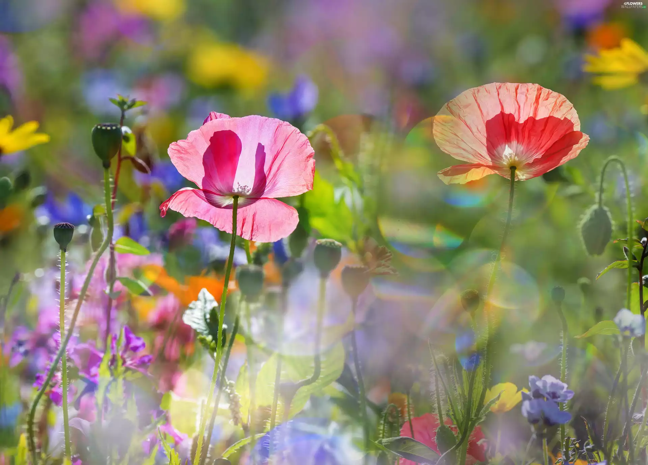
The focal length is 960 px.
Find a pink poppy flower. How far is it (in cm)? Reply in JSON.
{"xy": [507, 131], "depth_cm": 42.3}
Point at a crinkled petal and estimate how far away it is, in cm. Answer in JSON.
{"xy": [490, 104], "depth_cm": 42.5}
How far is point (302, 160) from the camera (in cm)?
41.8
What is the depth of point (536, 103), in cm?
41.9
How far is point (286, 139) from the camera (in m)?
0.420
